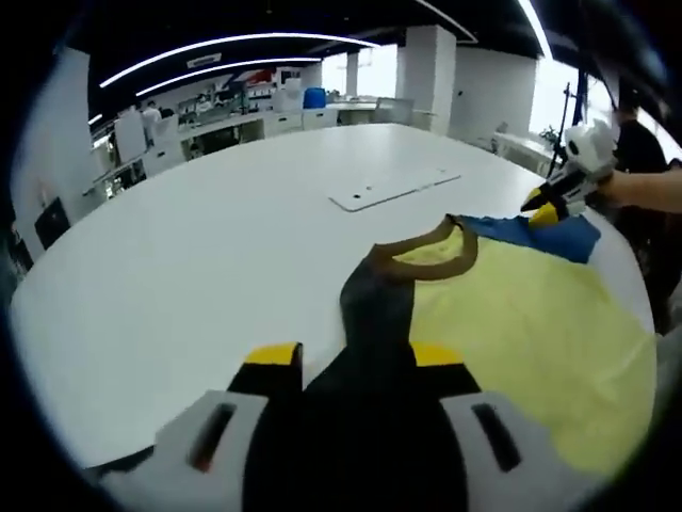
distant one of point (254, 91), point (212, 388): point (254, 91)
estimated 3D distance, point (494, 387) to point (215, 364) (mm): 199
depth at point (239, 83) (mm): 4125
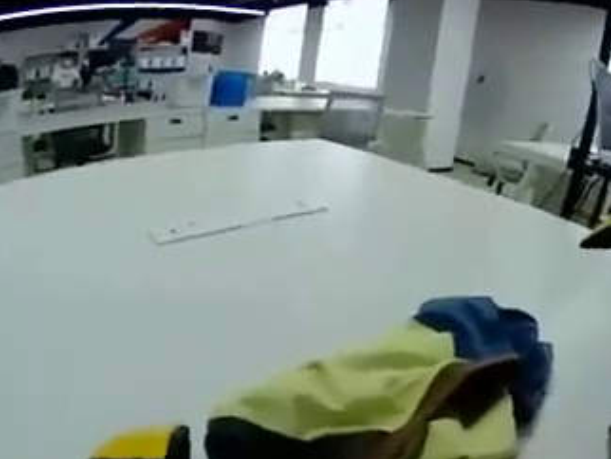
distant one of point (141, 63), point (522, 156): point (141, 63)
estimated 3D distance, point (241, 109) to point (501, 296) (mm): 2463
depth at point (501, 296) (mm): 425
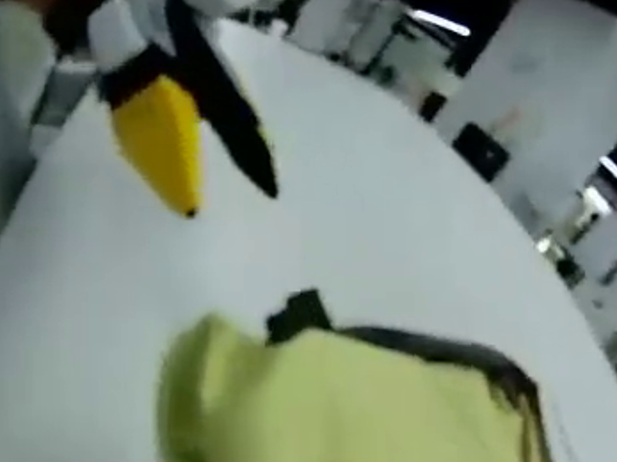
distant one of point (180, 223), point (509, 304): point (509, 304)
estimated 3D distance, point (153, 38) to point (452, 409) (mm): 295
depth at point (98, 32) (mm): 119
